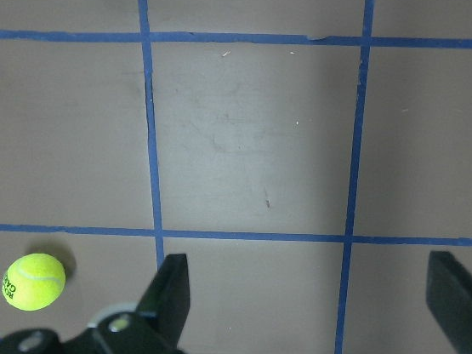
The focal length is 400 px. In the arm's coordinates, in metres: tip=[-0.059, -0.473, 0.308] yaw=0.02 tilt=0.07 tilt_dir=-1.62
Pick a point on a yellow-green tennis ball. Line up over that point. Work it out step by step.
Yellow-green tennis ball: pixel (35, 279)
Spot straight below the gripper: (296, 121)
Gap right in the image ≈ -0.308 m
Gap up in the image ≈ -0.174 m
Image right, in the arm's axes = (cos(yaw), sin(yaw)) = (cos(0.02), sin(0.02)) = (1.000, 0.020)
Image up, in the arm's axes = (-sin(yaw), cos(yaw)) = (-0.020, 1.000)
Move = gap right * image right + gap up * image up = -0.308 * (1.000, 0.020) + (-0.174) * (-0.020, 1.000) = (-0.305, -0.180) m
New position = tip + move = (-0.059, -0.473) + (-0.305, -0.180) = (-0.364, -0.653) m
Length of the move = sqrt((-0.305)^2 + (-0.180)^2) = 0.354 m
Lined up already (within 0.02 m)? 0.354 >= 0.02, so no
